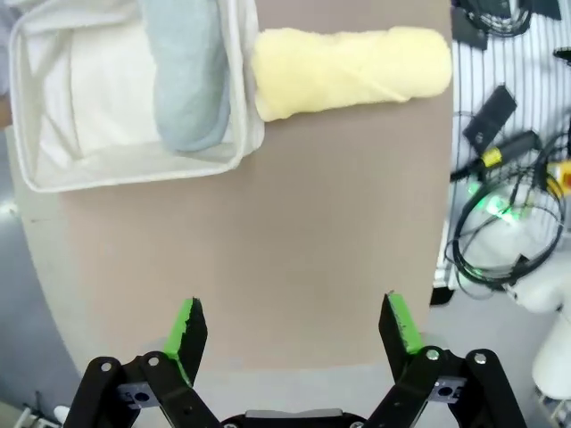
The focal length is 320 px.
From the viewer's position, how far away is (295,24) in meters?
0.356

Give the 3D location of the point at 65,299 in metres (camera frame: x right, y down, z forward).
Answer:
(-1.222, 0.451, 1.464)

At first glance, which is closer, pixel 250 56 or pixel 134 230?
pixel 250 56

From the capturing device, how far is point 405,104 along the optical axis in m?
0.393

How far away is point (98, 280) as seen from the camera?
1.540 feet

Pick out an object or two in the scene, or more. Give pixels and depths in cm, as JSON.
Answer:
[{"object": "yellow towel", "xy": [352, 70], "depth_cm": 30.7}]

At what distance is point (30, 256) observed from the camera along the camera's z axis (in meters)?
1.382

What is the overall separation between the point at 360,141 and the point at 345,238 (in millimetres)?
139

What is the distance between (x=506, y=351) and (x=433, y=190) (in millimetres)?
2099

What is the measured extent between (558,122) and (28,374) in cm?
318.8

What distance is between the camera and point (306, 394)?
166.6cm

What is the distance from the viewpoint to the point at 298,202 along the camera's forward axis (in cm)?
43.5

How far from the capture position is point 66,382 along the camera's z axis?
169.0 centimetres

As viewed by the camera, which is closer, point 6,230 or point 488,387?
point 488,387

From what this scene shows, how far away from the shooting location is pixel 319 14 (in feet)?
1.153

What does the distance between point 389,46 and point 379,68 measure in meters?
0.028

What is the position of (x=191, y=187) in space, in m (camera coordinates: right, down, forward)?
(-0.128, -0.041, 0.424)

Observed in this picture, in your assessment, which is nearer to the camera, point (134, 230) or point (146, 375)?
point (146, 375)
